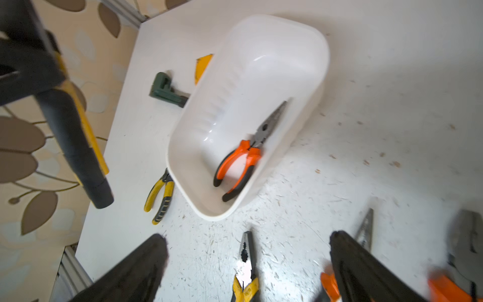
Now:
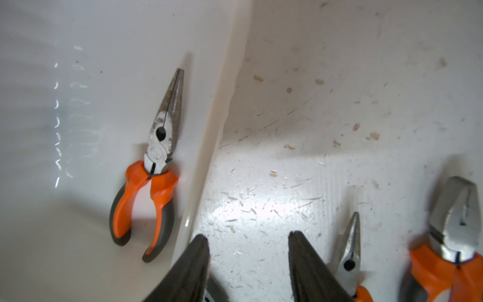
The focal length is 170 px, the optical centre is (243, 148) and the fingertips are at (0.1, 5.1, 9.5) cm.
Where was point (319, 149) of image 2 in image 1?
[353, 163]
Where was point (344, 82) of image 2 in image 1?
[376, 126]
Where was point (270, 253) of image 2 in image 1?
[299, 233]
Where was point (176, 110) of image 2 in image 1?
[276, 118]
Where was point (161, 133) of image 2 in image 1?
[265, 127]
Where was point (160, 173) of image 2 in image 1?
[256, 147]
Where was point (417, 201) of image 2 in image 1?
[436, 229]
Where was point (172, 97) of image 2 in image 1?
[277, 111]
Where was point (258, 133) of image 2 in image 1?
[314, 144]
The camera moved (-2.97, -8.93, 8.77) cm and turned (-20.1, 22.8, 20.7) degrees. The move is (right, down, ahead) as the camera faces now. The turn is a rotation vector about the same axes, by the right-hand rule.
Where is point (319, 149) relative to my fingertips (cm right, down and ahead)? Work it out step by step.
In image 1: (353, 163)
Lens distortion: small
Without the rotation = (353, 163) rotated by (20.1, -22.8, -20.7) degrees = (266, 80)
Disparity in y = 80 - 149 = -69 px
Pixels from centre = 80 - 148 = -68 px
Depth = (focal length * move down - pixels from centre * move ahead) / disparity = (170 * (-8.93) - (-68) * 8.77) / (-69) = (-1518.1 - (-596.36)) / (-69) = -921.74 / (-69) = 13.4 cm
Right of the camera = (x - centre x) * depth / focal length = (319 - 243) * 13.4 / 170 = 6.0 cm
Down from the camera = (y - centre y) * depth / focal length = (149 - 148) * 13.4 / 170 = 0.1 cm
Offset = (right, down, depth) - fingertips = (6.0, 0.1, 13.4) - (0.1, 5.1, 9.5) = (5.9, -5.0, 3.9) cm
Between the fingers? no
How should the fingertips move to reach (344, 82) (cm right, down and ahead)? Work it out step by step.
In image 1: (376, 126)
Lens distortion: small
Without the rotation = (376, 126) rotated by (20.1, -22.8, -20.7) degrees = (276, 37)
Disparity in x = 276 - 344 = -68 px
Pixels from centre = 276 - 243 = 33 px
Depth = (focal length * move right - pixels from centre * move ahead) / disparity = (170 * (-2.97) - 33 * 8.77) / (-68) = (-504.9 - 289.41) / (-68) = -794.31 / (-68) = 11.7 cm
Right of the camera: about 6.9 cm
Down from the camera: about -4.2 cm
Offset = (right, down, depth) - fingertips = (6.9, -4.2, 11.7) - (0.1, 5.1, 9.5) = (6.8, -9.3, 2.2) cm
Between the fingers? no
